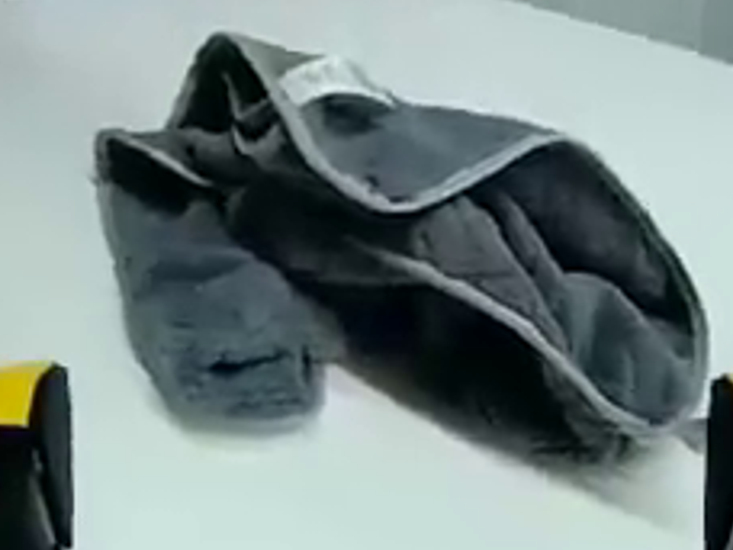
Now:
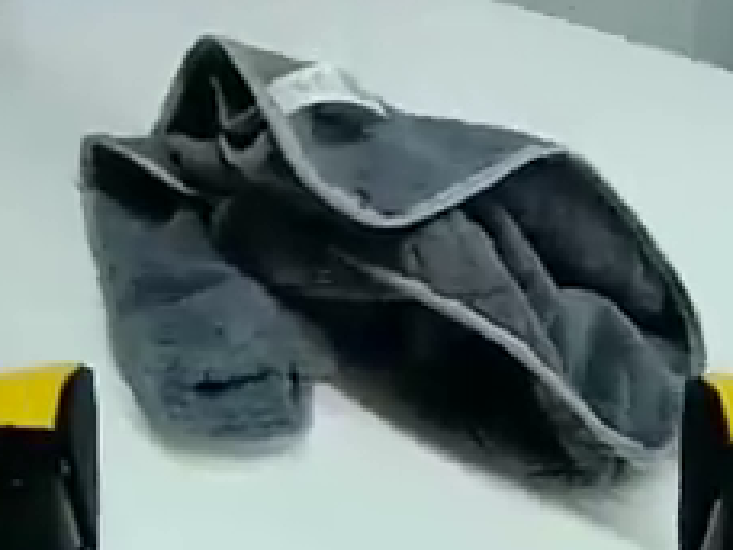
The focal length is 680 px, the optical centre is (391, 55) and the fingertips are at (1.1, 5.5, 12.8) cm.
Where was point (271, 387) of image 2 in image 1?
[284, 368]
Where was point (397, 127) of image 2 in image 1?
[404, 117]
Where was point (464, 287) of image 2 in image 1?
[471, 269]
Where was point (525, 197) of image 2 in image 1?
[530, 184]
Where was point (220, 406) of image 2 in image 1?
[235, 386]
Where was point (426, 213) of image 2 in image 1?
[434, 199]
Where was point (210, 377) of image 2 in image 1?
[226, 359]
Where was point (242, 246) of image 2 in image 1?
[257, 232]
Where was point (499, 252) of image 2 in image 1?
[505, 237]
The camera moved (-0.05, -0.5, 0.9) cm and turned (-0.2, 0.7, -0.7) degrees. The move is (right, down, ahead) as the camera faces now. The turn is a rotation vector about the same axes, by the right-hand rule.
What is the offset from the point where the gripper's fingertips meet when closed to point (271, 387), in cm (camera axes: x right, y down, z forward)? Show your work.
Match in image 1: (284, 368)
Lens distortion: too large to triangulate
Depth by eye ≈ 22.8 cm
Right of the camera ≈ -4.4 cm
Down from the camera ≈ 12.3 cm
Offset = (right, down, depth) − fingertips = (-4.4, 12.3, 22.8) − (1.1, 5.5, 12.8) = (-5.5, 6.8, 10.0) cm
Between the fingers? no
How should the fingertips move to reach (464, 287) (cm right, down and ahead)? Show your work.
Match in image 1: (471, 269)
Lens distortion: too large to triangulate
Depth by eye ≈ 23.8 cm
Right of the camera ≈ 2.7 cm
Down from the camera ≈ 8.5 cm
Offset = (right, down, depth) − fingertips = (2.7, 8.5, 23.8) − (1.1, 5.5, 12.8) = (1.6, 3.0, 11.0) cm
Between the fingers? no
